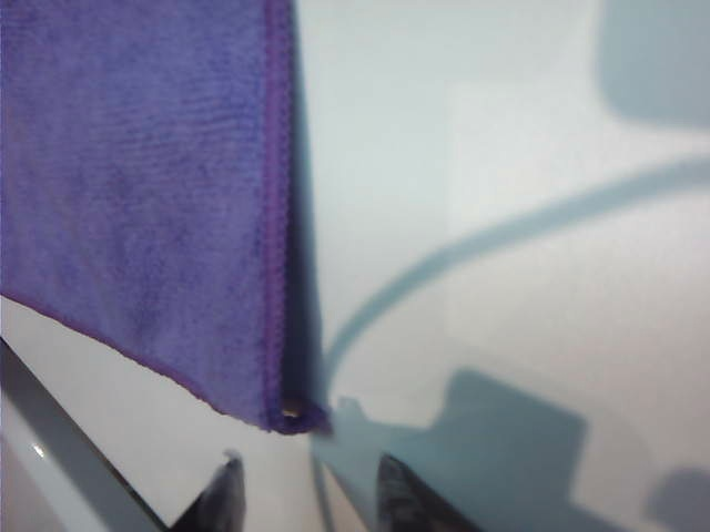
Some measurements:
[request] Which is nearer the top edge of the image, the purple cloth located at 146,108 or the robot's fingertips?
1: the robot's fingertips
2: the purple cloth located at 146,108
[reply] 2
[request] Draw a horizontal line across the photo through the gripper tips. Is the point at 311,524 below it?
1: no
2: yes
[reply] 2
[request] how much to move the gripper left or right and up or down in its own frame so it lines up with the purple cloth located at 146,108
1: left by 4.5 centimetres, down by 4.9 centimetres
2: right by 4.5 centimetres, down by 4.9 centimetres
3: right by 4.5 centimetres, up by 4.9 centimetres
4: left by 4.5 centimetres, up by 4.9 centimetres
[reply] 4
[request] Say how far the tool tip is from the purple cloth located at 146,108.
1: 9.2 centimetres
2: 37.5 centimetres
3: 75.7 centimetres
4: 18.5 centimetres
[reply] 1
